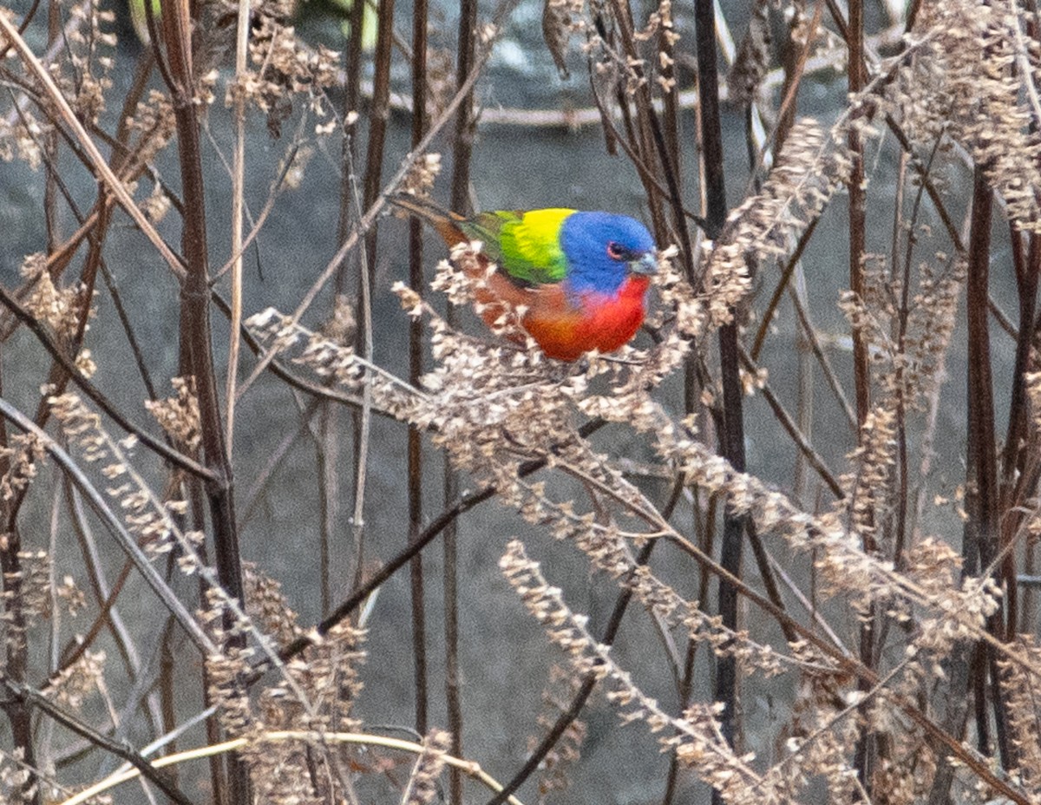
(1) How wide must the gripper open to fit around the dry plant stem @ (975, 468)? (Unit: millimeters) Tell me briefly.
Solution: Around 8 millimeters, I'd say.
(2) Say the depth of the dry plant stem @ (975, 468). (Unit: millimeters) Tell me briefly.
Solution: 751 millimeters.
